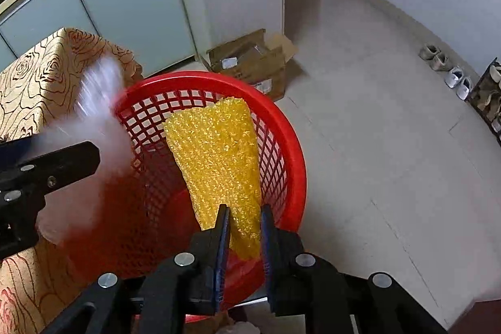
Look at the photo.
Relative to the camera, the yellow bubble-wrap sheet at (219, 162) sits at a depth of 12.3 cm.
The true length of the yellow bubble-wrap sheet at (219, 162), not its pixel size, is 8.3 cm.
